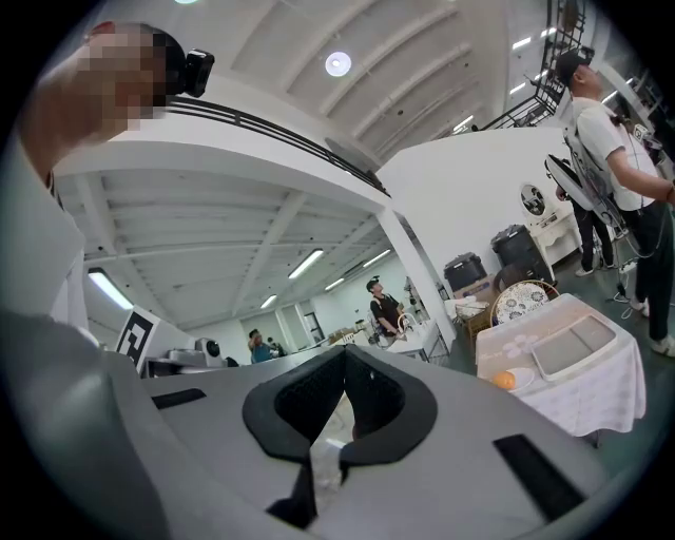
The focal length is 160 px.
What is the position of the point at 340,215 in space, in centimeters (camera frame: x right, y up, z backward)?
(-4.6, 88.6, -257.1)

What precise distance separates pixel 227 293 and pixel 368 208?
3.55 meters

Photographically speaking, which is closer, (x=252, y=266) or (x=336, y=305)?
(x=252, y=266)

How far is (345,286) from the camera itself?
625.4 cm

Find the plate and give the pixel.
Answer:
[525,380]

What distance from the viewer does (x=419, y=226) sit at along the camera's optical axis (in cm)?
288.4

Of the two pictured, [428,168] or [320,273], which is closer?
[428,168]

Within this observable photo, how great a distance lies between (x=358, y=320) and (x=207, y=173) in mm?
5962

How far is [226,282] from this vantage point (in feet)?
9.04

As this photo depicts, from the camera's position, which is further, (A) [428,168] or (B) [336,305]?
(B) [336,305]

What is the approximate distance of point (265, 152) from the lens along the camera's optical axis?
39.65 inches

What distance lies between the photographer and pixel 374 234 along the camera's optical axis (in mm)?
4047

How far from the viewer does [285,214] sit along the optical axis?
172.5 centimetres

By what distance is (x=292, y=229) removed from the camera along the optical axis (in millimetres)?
2314

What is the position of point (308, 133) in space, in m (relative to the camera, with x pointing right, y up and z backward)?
(-0.712, 2.806, -2.672)

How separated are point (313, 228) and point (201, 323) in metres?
4.47

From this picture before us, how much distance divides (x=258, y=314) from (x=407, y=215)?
5.46 m

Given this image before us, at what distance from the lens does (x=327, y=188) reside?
1.53 meters
